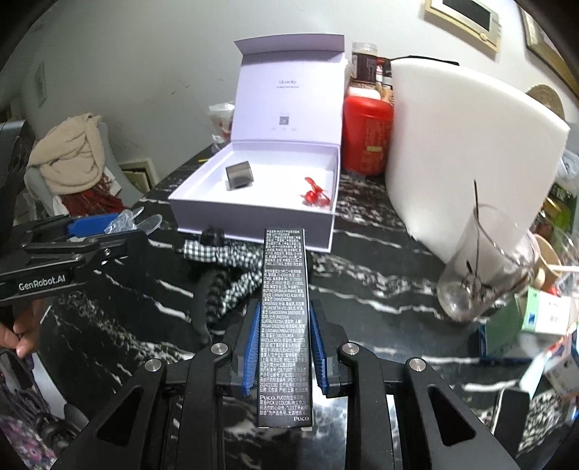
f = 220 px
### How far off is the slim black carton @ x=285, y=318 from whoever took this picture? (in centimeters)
10.7

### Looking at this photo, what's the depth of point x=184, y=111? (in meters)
0.641

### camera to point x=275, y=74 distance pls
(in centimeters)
36.1

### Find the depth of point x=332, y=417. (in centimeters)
14.2

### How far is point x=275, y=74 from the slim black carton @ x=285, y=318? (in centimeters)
46.9

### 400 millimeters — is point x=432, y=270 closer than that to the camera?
Yep.

